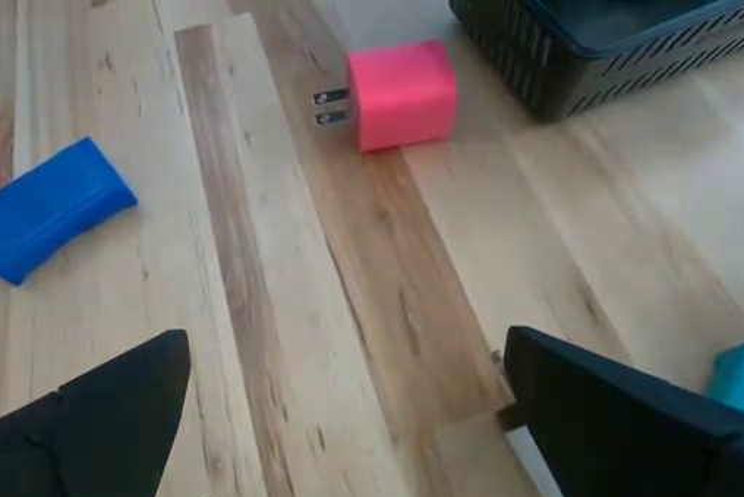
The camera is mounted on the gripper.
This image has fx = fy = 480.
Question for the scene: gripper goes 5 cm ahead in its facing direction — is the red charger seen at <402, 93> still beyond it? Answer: Yes.
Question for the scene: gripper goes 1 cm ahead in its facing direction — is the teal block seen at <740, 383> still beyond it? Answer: Yes.
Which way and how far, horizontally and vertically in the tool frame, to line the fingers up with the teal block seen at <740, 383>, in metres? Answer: In the gripper's frame, pointing the fingers straight at the teal block seen at <740, 383> calls for a shift of 0.12 m to the right and 0.03 m down.
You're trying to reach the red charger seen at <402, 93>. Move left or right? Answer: I'd say right.
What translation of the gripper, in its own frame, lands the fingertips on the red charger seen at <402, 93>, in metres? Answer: It's 0.02 m to the right, 0.05 m up and 0.10 m forward.
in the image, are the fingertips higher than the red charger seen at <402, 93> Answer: No.
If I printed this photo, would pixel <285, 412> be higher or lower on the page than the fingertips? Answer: In the photo, pixel <285, 412> appears lower than the fingertips.
